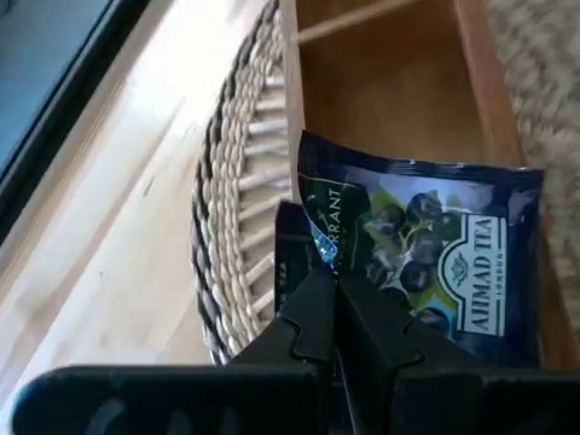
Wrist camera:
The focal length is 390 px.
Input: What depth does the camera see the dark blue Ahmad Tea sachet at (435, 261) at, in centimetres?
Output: About 10.3 centimetres.
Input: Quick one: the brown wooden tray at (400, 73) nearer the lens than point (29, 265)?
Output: Yep.
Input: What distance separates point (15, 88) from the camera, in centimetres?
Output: About 213.7 centimetres.
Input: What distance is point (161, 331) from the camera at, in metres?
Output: About 0.224 metres.
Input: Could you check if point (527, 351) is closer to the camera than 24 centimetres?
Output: Yep.
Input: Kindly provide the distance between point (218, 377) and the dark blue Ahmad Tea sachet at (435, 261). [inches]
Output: About 3.3 inches.
